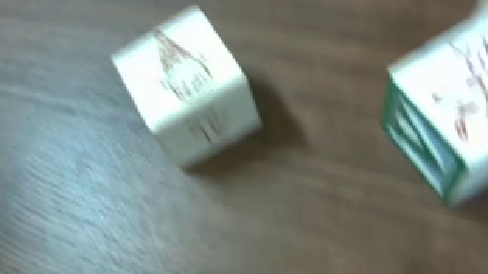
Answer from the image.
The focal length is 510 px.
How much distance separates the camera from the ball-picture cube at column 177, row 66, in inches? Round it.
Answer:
6
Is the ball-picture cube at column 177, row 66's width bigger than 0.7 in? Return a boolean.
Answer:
True
